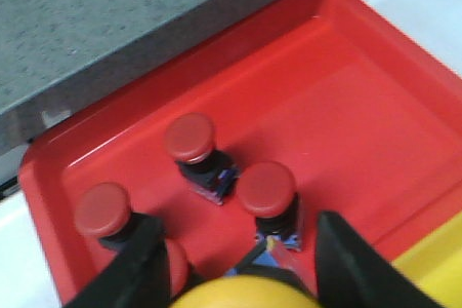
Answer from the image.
1. For the red tray at column 313, row 86 and the red button at column 265, row 190, whose distance to the camera is larger?
red tray
